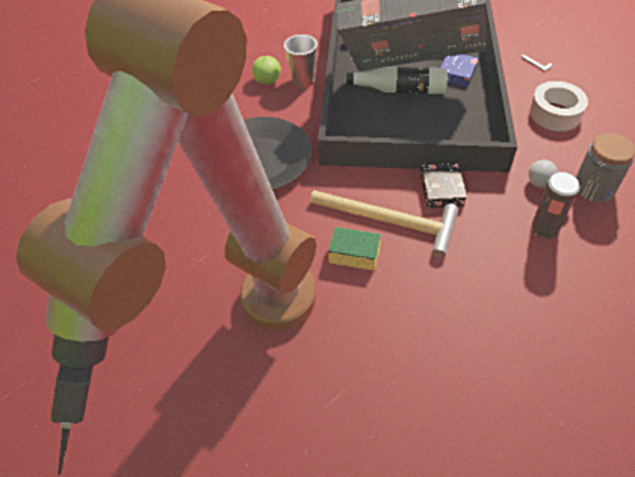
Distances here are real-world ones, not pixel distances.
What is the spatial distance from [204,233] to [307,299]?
0.268 m

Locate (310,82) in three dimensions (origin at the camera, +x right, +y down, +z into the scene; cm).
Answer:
(-1.7, -37.3, 138.8)

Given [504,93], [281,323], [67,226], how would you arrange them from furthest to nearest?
[504,93], [281,323], [67,226]

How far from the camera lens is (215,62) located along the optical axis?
526mm

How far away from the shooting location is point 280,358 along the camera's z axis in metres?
0.990

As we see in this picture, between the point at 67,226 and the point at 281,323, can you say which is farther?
the point at 281,323

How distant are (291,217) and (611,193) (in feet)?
2.061

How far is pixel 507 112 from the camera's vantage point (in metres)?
1.210

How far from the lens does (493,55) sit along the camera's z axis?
4.407ft

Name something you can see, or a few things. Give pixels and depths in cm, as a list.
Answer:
- box [415, 24]: 115.4 cm
- cup [301, 61]: 132.0 cm

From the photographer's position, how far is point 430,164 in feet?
3.911

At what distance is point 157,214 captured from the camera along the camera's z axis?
1182mm

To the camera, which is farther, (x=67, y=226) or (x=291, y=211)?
(x=291, y=211)

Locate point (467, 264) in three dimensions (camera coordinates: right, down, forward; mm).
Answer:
(277, 47, 1083)

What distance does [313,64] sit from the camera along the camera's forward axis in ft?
4.424

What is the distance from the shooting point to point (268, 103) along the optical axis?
4.485 feet

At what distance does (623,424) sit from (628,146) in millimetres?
501

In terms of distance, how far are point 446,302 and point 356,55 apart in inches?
23.01
